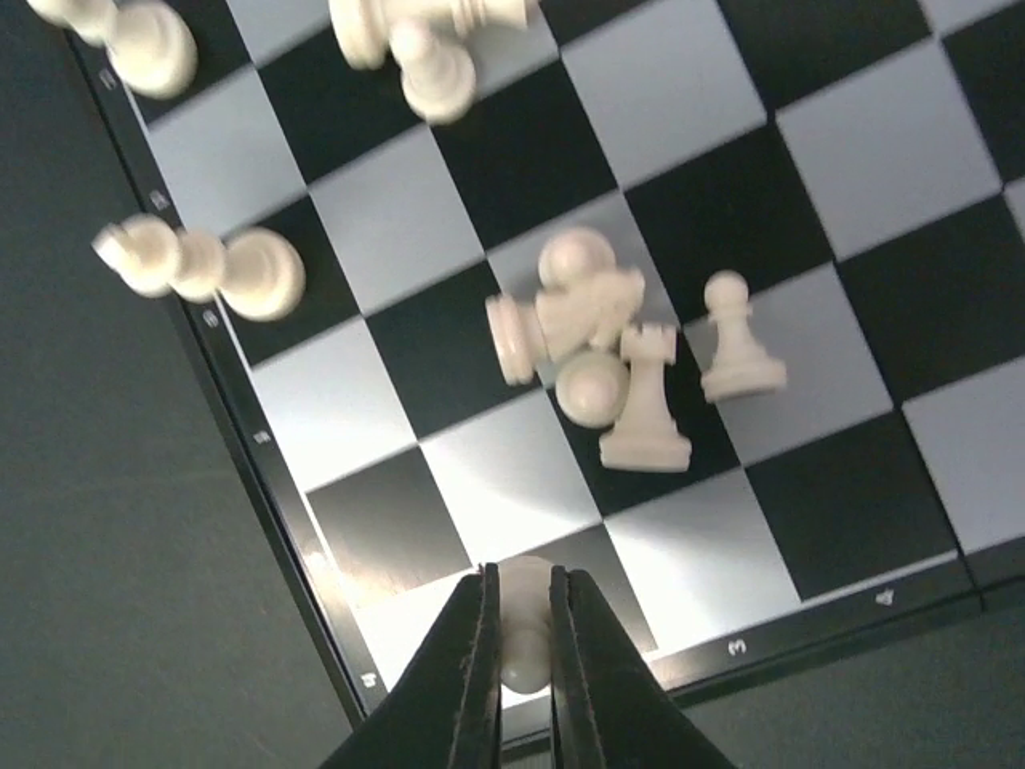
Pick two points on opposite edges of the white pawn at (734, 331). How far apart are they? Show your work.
Actual size ≈ 2.5 cm
Opposite edges: (724, 271), (746, 392)
Apparent size = √((746 − 724)² + (392 − 271)²) = 123 px
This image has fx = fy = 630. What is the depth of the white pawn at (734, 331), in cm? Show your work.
Distance = focal length × actual size ÷ apparent size = 630 × 2.5 ÷ 123 = 12.8 cm
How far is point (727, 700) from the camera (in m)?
0.15
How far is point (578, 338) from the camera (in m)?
0.12
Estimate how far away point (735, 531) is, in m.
0.13
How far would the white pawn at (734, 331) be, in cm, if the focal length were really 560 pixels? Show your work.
Distance = focal length × actual size ÷ apparent size = 560 × 2.5 ÷ 123 = 11.4 cm
